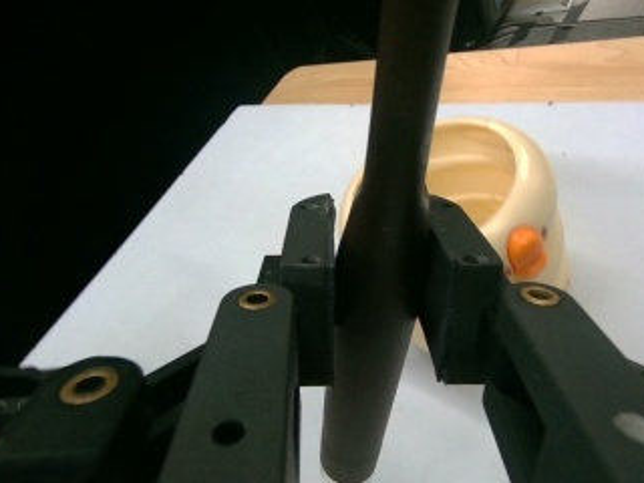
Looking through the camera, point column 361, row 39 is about 148.2 centimetres away.
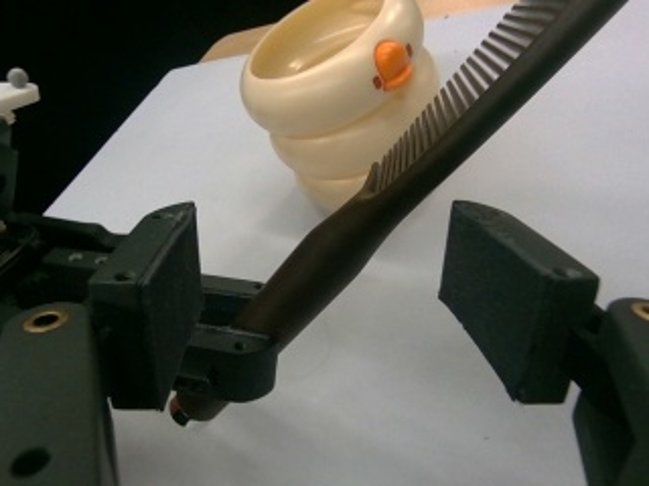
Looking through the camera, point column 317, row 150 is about 23.6 centimetres away.
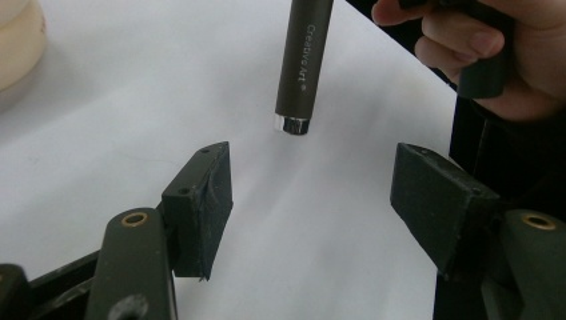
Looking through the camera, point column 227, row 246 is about 16.1 centimetres away.
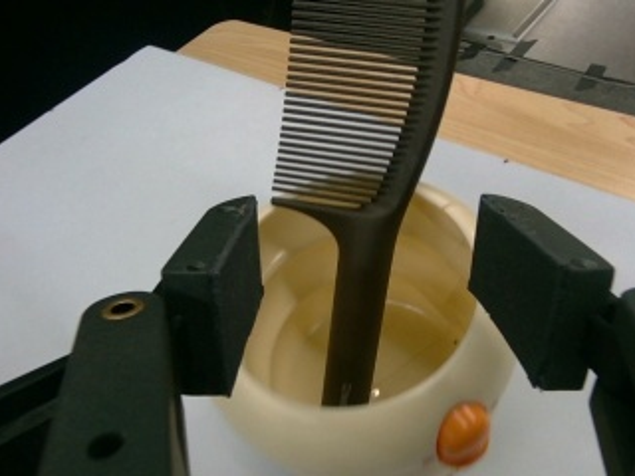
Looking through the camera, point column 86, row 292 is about 28.3 centimetres away.
